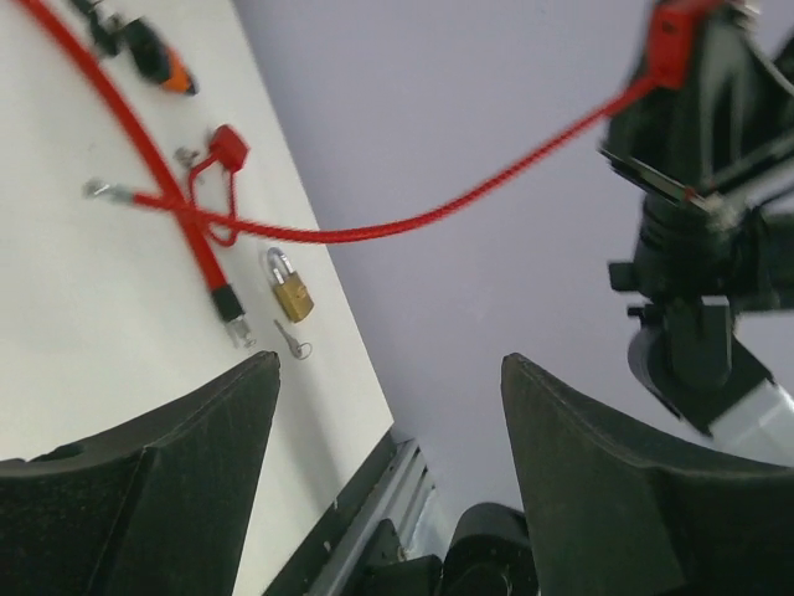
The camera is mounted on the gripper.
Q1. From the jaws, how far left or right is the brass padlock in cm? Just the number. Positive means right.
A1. -9.9

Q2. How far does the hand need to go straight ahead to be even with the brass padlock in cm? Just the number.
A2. 22.2

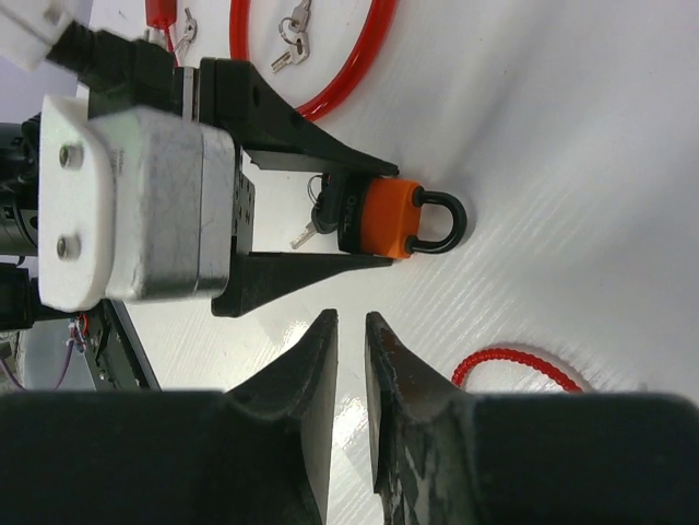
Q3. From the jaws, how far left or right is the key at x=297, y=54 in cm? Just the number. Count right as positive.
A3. -3.9

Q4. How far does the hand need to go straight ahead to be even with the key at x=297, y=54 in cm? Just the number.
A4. 22.5

